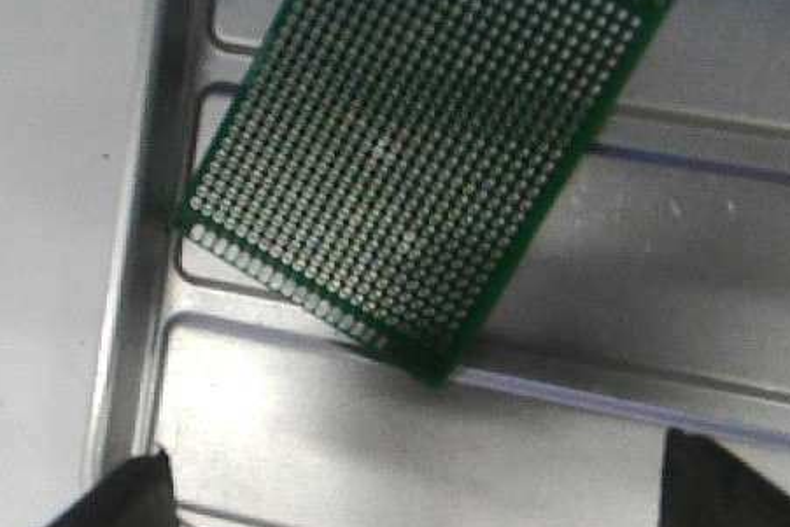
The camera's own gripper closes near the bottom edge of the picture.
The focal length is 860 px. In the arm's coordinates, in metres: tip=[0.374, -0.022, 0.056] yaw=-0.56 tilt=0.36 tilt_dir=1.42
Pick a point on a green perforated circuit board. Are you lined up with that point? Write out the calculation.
Green perforated circuit board: pixel (447, 56)
Spot straight below the gripper: (457, 436)
Error right in the image: about 0.001 m
Error up in the image: about 0.070 m
Image right, in the arm's axes = (cos(yaw), sin(yaw)) = (cos(-0.56), sin(-0.56)) = (0.847, -0.531)
Image up, in the arm's axes = (-sin(yaw), cos(yaw)) = (0.531, 0.847)
Move = error right * image right + error up * image up = 0.001 * (0.847, -0.531) + 0.070 * (0.531, 0.847) = (0.038, 0.059) m
Target = tip + move = (0.374, -0.022) + (0.038, 0.059) = (0.412, 0.037) m
Length of the move = sqrt(0.038^2 + 0.059^2) = 0.070 m
Lined up (within 0.02 m)? 0.070 >= 0.02, so no
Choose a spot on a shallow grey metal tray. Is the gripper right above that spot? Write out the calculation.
Shallow grey metal tray: pixel (743, 275)
Spot straight below the gripper: (457, 436)
Error right in the image: about 0.051 m
Error up in the image: about 0.030 m
Image right, in the arm's axes = (cos(yaw), sin(yaw)) = (cos(-0.56), sin(-0.56)) = (0.847, -0.531)
Image up, in the arm's axes = (-sin(yaw), cos(yaw)) = (0.531, 0.847)
Move = error right * image right + error up * image up = 0.051 * (0.847, -0.531) + 0.030 * (0.531, 0.847) = (0.059, -0.002) m
Target = tip + move = (0.374, -0.022) + (0.059, -0.002) = (0.433, -0.024) m
Length of the move = sqrt(0.059^2 + (-0.002)^2) = 0.059 m
Lined up (within 0.02 m)? 0.059 >= 0.02, so no
